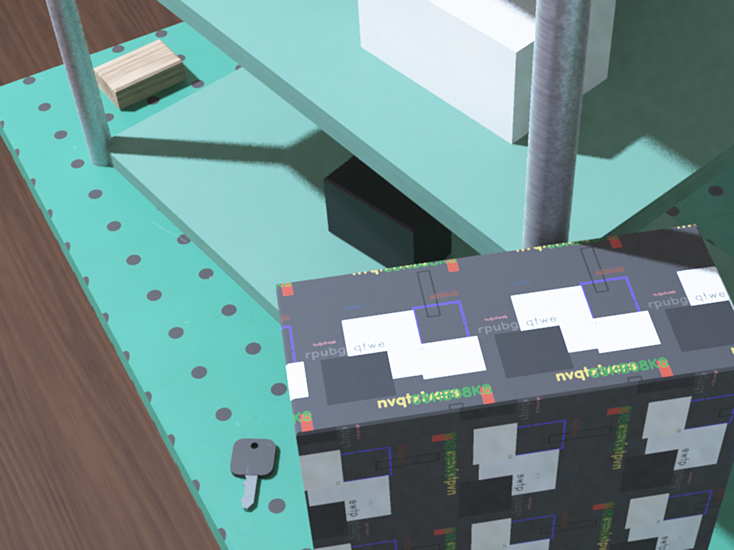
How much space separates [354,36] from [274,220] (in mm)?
200

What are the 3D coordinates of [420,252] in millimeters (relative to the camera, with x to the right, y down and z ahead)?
(29, -12, 686)

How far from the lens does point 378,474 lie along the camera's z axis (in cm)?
40.5

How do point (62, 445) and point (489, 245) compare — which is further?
point (62, 445)

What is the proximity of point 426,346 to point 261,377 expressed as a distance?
288 millimetres

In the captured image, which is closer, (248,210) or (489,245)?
(489,245)

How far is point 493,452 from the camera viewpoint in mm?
405

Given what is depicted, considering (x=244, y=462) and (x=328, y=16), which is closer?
(x=328, y=16)

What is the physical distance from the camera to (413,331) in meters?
0.407

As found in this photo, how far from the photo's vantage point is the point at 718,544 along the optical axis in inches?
23.58

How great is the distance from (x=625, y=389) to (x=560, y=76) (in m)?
0.097

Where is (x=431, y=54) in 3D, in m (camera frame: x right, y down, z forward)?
(0.026, -0.089, 0.517)

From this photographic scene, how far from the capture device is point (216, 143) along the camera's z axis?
31.02 inches

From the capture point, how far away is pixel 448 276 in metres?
0.422

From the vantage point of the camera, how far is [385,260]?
706 millimetres

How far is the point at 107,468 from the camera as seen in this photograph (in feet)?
5.673

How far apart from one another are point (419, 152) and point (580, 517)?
6.18 inches
